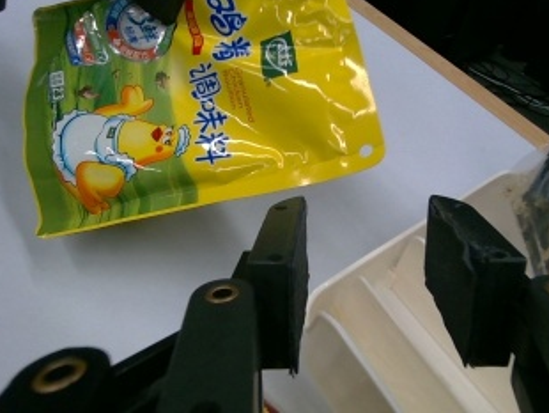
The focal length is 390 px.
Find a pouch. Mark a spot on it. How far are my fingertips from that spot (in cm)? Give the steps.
Where the fingertips would meet: at (364, 223), depth ≈ 11.2 cm
Pouch: at (199, 103), depth ≈ 21.7 cm
Forward = object depth - fingertip depth = 21.7 - 11.2 = 10.5 cm
Right of the fingertips ≈ -8.5 cm
Down from the fingertips ≈ -6.1 cm
Distance = √(forward² + right² + down²) = √(10.5² + (-8.5)² + (-6.1)²) = 14.8 cm
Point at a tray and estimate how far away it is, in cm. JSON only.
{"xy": [385, 342], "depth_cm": 20.2}
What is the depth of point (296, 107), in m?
0.21
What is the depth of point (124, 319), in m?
0.22
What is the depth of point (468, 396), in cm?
22.9
